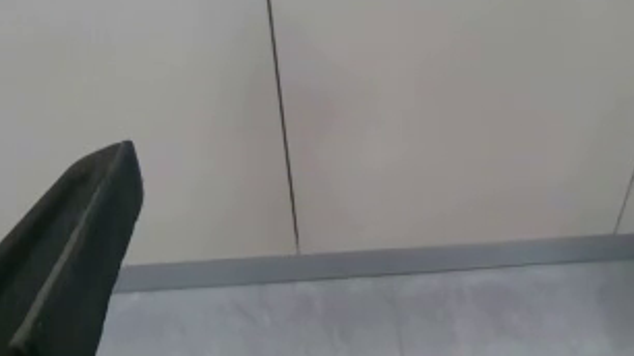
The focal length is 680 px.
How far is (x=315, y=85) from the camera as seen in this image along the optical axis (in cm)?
69.4

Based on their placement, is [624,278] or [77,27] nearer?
[77,27]

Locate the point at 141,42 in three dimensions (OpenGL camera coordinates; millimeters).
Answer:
(-168, 130, -651)

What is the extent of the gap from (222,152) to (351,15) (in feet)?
0.696

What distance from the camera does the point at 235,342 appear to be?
0.885 meters

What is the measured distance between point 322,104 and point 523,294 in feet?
1.405

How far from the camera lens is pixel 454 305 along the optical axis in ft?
3.001

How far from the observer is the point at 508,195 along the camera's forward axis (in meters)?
0.814

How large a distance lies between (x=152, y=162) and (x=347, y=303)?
34.0cm

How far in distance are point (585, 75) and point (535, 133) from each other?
85 millimetres

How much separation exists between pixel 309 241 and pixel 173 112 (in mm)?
247

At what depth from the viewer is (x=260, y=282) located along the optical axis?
942 mm

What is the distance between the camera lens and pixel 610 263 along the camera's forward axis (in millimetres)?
948

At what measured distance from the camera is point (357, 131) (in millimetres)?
736

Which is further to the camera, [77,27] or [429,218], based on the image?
[429,218]

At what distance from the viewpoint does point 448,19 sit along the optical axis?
652 mm

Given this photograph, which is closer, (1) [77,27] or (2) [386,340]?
(1) [77,27]

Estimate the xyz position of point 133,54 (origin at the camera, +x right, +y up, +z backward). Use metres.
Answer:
(-0.178, 0.119, -0.660)

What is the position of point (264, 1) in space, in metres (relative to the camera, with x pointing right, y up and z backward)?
(-0.049, 0.165, -0.630)

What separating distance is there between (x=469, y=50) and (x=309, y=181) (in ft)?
0.770

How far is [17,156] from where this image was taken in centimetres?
73.2
